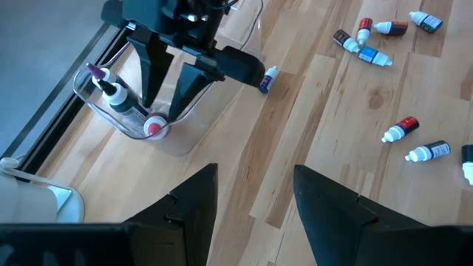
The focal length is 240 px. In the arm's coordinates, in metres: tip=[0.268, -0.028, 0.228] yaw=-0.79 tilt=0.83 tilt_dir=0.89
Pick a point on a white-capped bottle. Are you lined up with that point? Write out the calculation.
White-capped bottle: pixel (436, 150)
Spot straight below the gripper: (267, 229)
Offset right in the image ~ 0.212 m
Offset up in the image ~ 0.084 m
Image right, in the arm's axes = (cos(yaw), sin(yaw)) = (cos(-0.79), sin(-0.79)) = (0.704, -0.710)
Image up, in the arm's axes = (-sin(yaw), cos(yaw)) = (0.710, 0.704)
Move = offset right * image right + offset up * image up = 0.212 * (0.704, -0.710) + 0.084 * (0.710, 0.704) = (0.209, -0.091) m
Goal = tip + move = (0.268, -0.028) + (0.209, -0.091) = (0.477, -0.119) m
Distance to move = sqrt(0.209**2 + (-0.091)**2) = 0.228 m
Lined up (within 0.02 m)? 0.228 >= 0.02, so no
